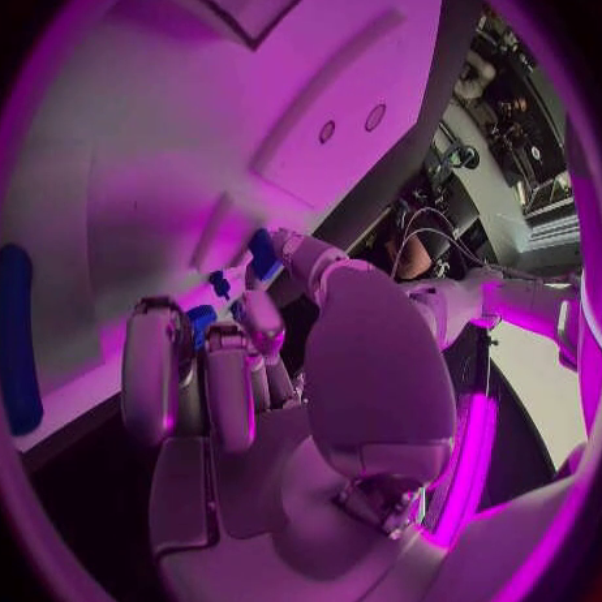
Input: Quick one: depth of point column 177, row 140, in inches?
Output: approximately 1.8 inches
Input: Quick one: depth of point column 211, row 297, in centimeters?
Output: approximately 16.8 centimeters
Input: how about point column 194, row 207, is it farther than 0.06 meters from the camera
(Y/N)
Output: Y
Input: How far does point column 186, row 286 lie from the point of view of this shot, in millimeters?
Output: approximately 120 millimeters
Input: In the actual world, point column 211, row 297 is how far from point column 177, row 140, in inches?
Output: approximately 5.4 inches
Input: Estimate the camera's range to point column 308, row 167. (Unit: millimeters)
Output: approximately 106 millimeters
